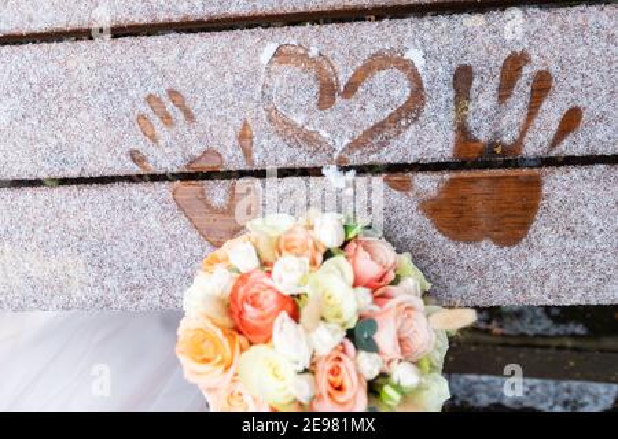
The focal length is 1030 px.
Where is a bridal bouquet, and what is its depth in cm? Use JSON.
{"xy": [313, 323], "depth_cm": 89.1}
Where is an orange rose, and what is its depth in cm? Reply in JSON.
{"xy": [208, 351], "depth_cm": 90.3}
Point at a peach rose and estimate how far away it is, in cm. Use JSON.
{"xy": [258, 305], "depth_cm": 90.3}
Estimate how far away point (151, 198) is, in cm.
112.8
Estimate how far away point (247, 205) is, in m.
1.117
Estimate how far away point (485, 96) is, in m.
1.067
